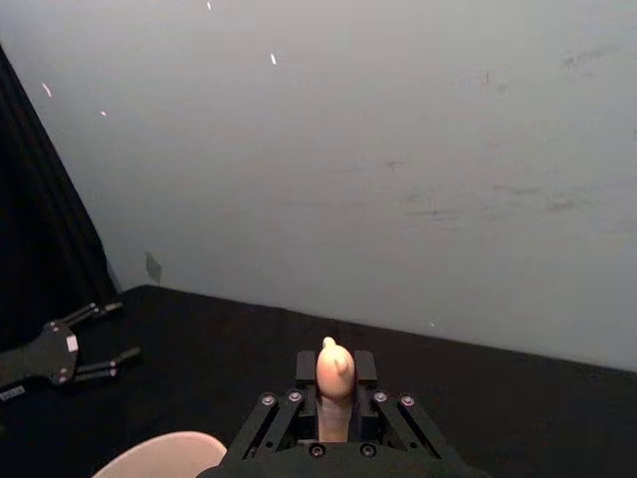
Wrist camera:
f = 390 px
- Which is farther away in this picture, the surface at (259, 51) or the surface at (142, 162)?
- The surface at (142, 162).
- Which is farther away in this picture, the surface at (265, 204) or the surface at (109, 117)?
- The surface at (109, 117).
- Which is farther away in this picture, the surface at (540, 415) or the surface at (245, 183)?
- The surface at (245, 183).
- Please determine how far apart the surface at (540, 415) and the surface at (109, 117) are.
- ~77.9 centimeters.
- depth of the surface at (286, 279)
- ~61.0 centimeters.
